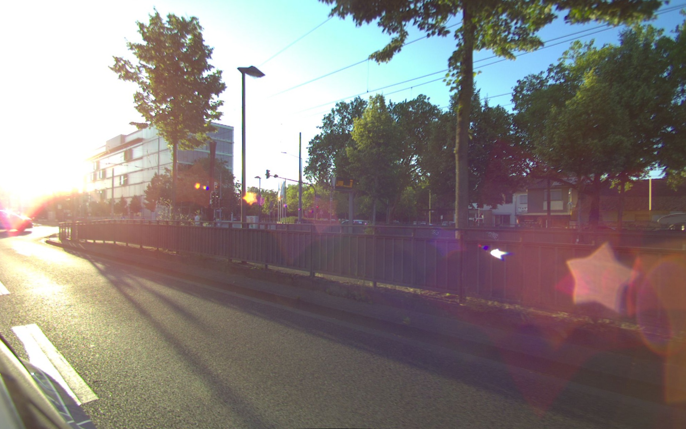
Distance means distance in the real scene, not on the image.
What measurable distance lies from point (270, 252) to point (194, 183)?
6933 cm

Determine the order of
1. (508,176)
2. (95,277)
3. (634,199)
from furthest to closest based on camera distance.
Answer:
(634,199)
(508,176)
(95,277)

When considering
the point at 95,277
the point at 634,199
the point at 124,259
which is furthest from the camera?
the point at 634,199

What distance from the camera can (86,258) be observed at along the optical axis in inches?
508

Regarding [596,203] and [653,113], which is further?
[596,203]

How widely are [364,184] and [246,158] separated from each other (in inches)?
964

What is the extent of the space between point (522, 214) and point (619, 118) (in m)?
38.5

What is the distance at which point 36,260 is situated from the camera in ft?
40.0

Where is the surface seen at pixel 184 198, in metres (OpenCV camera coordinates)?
(-30.32, -2.81, 70.70)

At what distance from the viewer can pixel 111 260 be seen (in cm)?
1196

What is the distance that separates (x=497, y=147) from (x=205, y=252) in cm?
2462

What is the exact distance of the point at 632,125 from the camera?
42.8 ft

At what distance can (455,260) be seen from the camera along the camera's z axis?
15.5ft

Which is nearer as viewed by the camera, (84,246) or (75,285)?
(75,285)

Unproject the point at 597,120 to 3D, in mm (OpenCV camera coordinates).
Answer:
(9538, -3315, 13078)

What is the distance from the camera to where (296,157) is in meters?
47.6

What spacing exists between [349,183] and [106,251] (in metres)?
12.8

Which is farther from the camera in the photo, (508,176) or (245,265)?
(508,176)

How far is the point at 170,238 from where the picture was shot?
10607 millimetres

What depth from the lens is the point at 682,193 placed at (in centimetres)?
3840

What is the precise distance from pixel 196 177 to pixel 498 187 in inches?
2278

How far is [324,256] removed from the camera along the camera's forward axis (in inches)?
249

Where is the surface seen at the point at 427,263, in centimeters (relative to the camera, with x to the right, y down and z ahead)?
(127, 69, 500)
